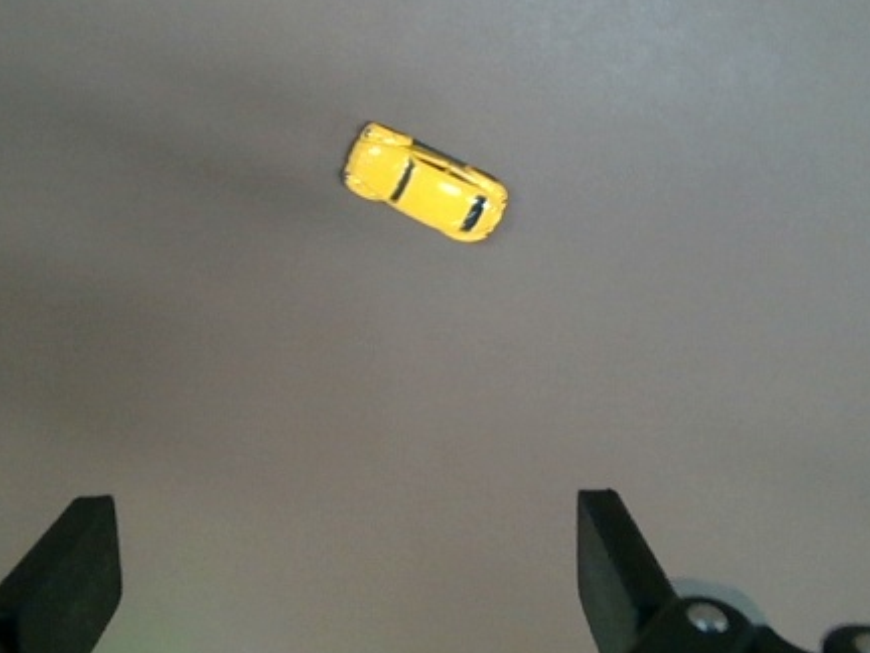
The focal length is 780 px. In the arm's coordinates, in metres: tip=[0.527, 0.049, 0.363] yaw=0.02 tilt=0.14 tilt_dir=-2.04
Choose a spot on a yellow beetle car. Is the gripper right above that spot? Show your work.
Yellow beetle car: at (444, 194)
Where the gripper would land: (412, 189)
Offset right in the image ~ 0.020 m
Offset up in the image ~ -0.003 m
Image right, in the arm's axes = (cos(yaw), sin(yaw)) = (cos(0.02), sin(0.02)) = (1.000, 0.020)
Image up, in the arm's axes = (-sin(yaw), cos(yaw)) = (-0.020, 1.000)
Move = offset right * image right + offset up * image up = 0.020 * (1.000, 0.020) + (-0.003) * (-0.020, 1.000) = (0.020, -0.003) m
New position = tip + move = (0.527, 0.049) + (0.020, -0.003) = (0.547, 0.046) m
Length of the move = sqrt(0.020**2 + (-0.003)**2) = 0.02022 m
Lined up (within 0.02 m)? 0.02022 >= 0.02, so no
